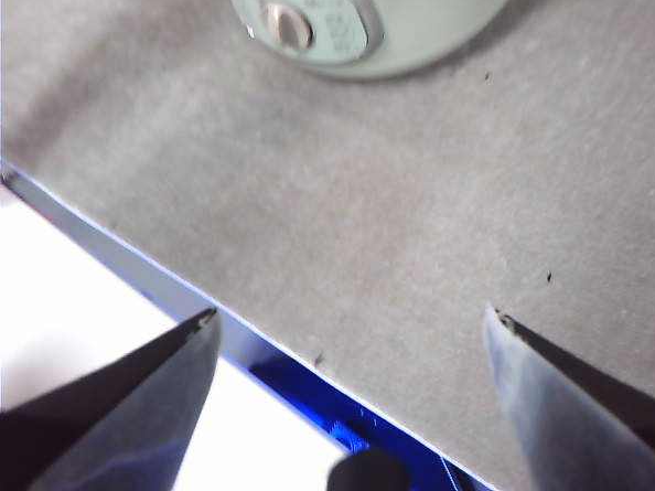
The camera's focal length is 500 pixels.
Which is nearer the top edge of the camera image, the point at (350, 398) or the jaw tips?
the jaw tips
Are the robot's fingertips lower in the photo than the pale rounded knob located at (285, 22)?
yes
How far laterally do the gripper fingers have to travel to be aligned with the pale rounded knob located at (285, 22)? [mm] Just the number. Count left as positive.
+50
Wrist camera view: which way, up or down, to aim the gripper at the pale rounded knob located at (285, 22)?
up
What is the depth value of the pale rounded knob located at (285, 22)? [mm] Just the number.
327
